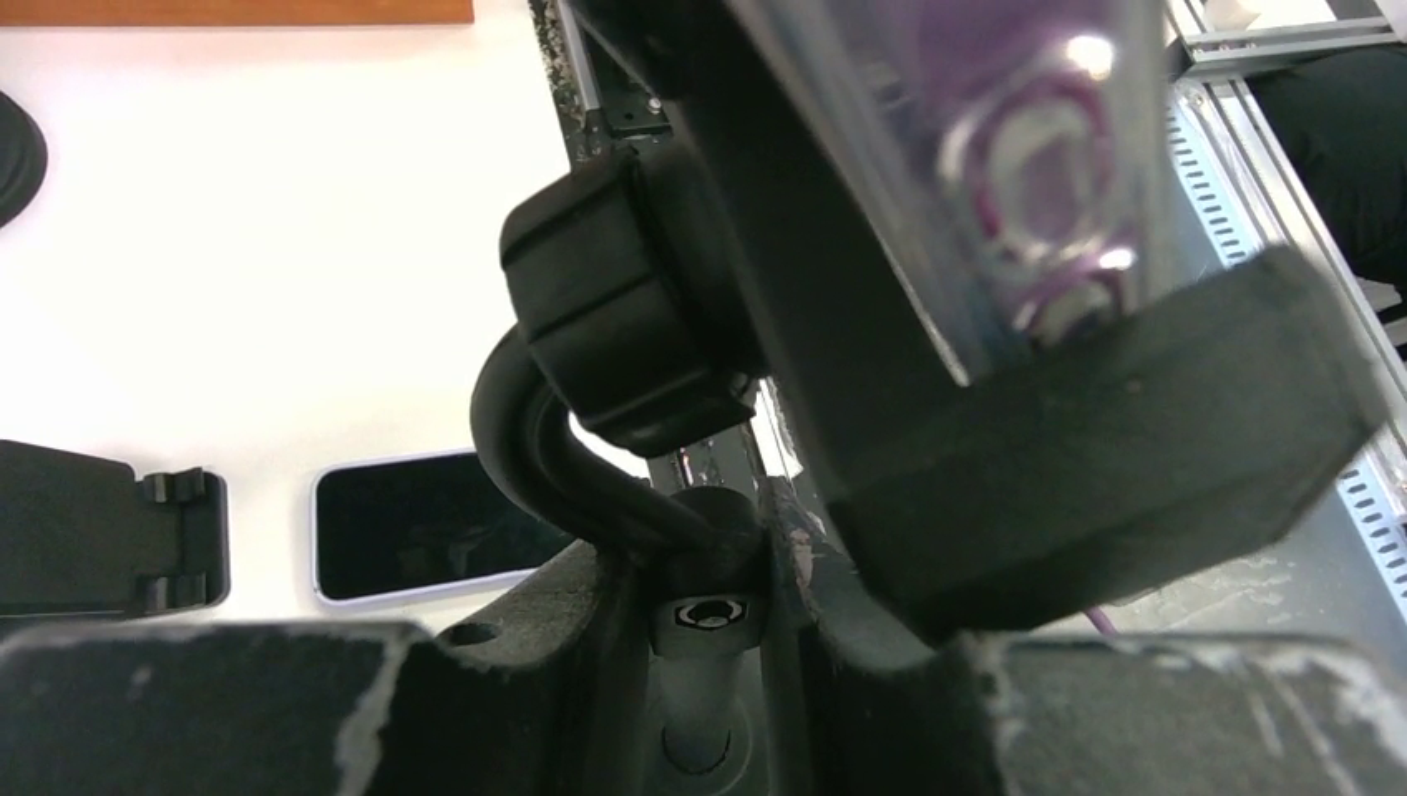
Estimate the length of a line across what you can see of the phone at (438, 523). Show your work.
Real size ≈ 7.2 cm
Edge pixels: (431, 457), (446, 589)
Size in the image = √((446 − 431)² + (589 − 457)²) = 133 px
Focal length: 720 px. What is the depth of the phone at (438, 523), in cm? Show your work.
Distance = focal length × real size ÷ size in the image = 720 × 7.2 ÷ 133 = 39.0 cm
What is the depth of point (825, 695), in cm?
6.4
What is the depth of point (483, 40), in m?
0.499
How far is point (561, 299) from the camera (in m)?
0.072
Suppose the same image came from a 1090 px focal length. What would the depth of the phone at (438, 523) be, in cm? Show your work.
Distance = focal length × real size ÷ size in the image = 1090 × 7.2 ÷ 133 = 59.0 cm
